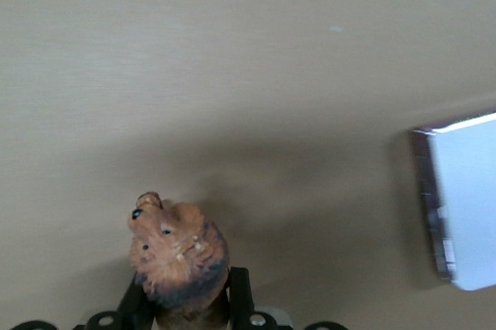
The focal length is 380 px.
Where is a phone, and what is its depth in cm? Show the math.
Location: (471, 159)
Edge pixels: (468, 116), (493, 283)
Span in the image = √((493 − 468)² + (283 − 116)²) = 169 px
Real span ≈ 9.0 cm
Depth = focal length × real span ÷ span in the image = 380 × 9.0 ÷ 169 = 20.2 cm
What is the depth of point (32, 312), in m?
0.203
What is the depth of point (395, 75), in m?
0.200
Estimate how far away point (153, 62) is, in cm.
19.2
